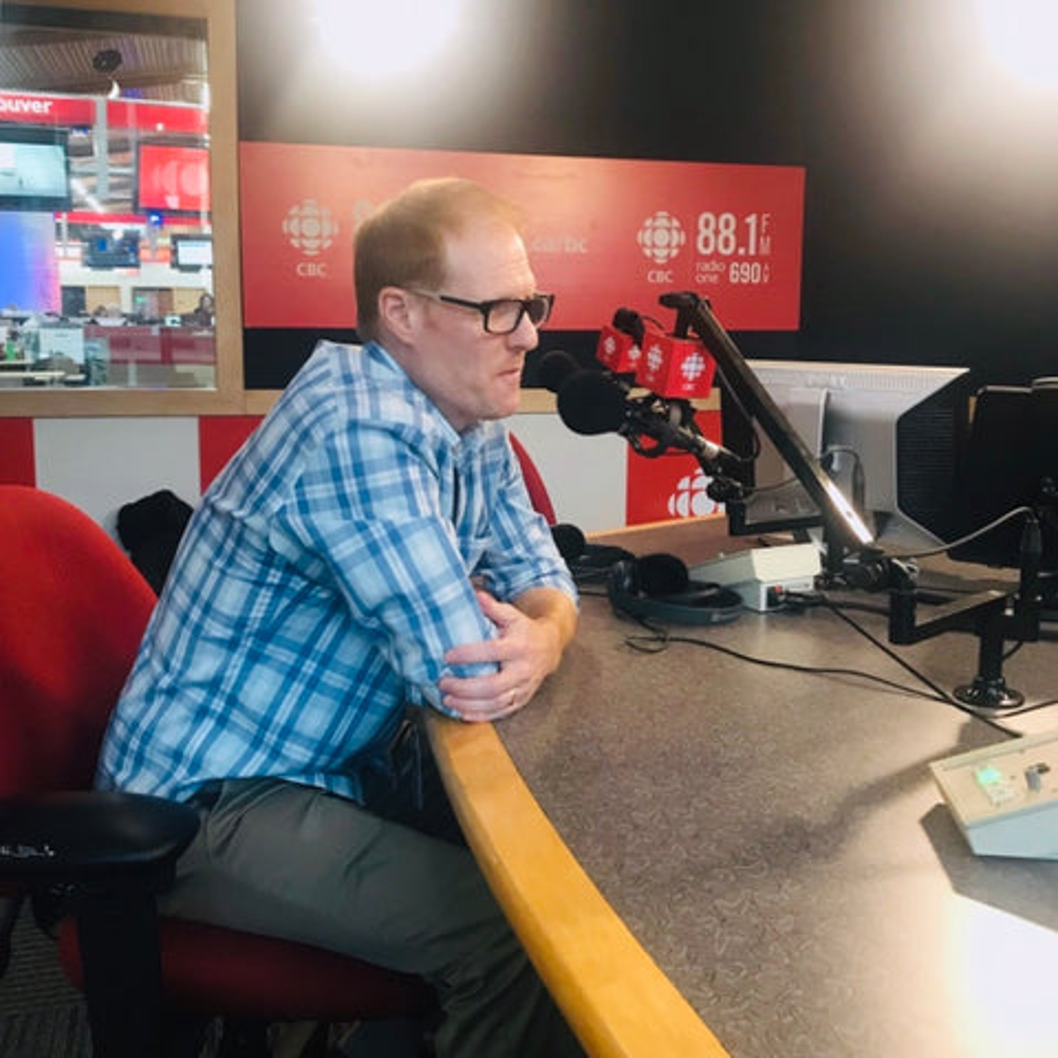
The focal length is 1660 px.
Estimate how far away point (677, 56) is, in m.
3.978
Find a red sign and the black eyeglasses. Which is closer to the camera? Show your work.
Red sign: at (567, 232), depth ~ 392.3 cm
Black eyeglasses: at (503, 309), depth ~ 211.5 cm
Comparison: 211.5 < 392.3
Answer: black eyeglasses
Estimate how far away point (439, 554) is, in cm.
192.4
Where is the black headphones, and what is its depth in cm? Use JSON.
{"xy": [668, 594], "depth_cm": 244.7}
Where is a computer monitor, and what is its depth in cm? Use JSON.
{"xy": [860, 446], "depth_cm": 252.4}
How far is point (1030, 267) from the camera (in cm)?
430.2
